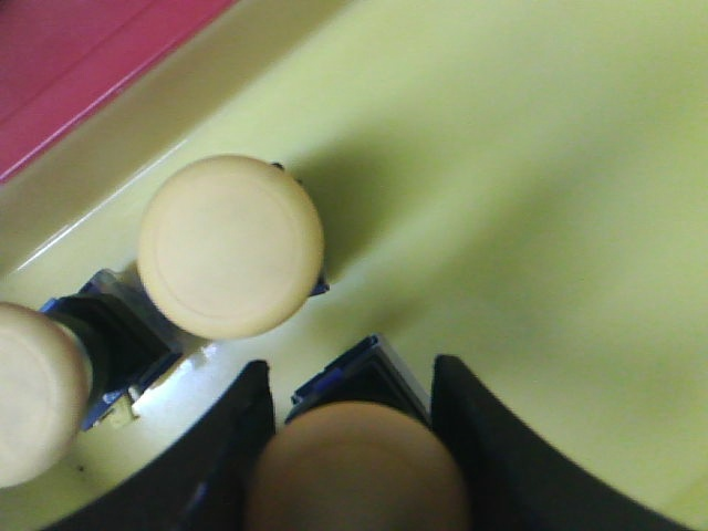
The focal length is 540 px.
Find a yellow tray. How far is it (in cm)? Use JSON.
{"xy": [500, 157], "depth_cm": 18.6}
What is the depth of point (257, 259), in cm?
11.3
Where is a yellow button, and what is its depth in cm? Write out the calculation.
Pixel: (232, 240)
Opposite edges: (139, 246), (323, 246)
Span in the image = 323 - 139 = 184 px
Physical span ≈ 3.9 cm
Depth = focal length × physical span / span in the image = 540 × 3.9 / 184 = 11.4 cm
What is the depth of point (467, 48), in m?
0.187
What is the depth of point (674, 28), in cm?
18.6
